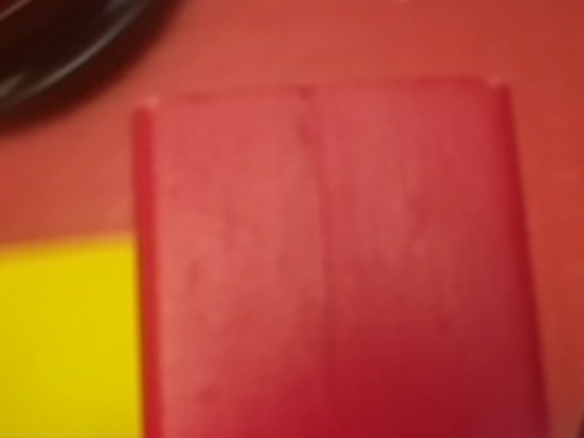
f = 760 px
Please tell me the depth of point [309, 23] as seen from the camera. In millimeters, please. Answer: 137
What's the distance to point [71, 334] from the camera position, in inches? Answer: 4.6
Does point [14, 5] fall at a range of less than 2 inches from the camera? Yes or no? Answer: no
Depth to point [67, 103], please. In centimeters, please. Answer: 13.6
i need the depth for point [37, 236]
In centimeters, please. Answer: 13.2
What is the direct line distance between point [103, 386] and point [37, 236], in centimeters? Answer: 3.1
